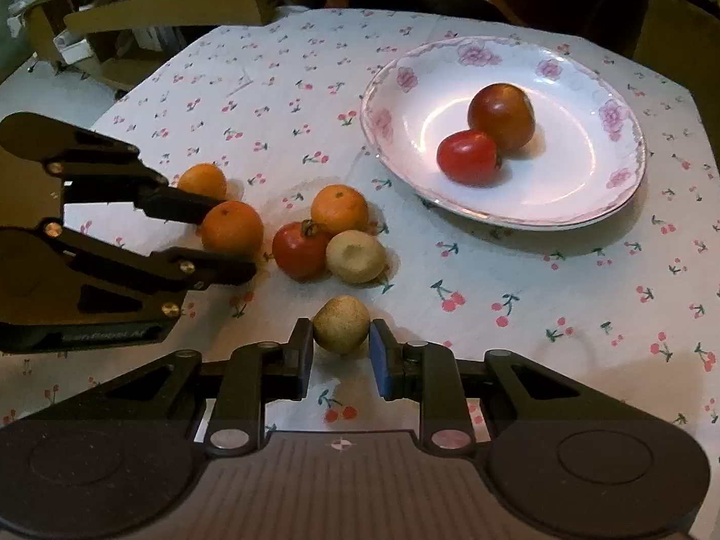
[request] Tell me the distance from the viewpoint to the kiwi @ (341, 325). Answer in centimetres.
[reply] 13.9 centimetres
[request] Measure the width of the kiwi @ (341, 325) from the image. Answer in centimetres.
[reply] 2.3 centimetres
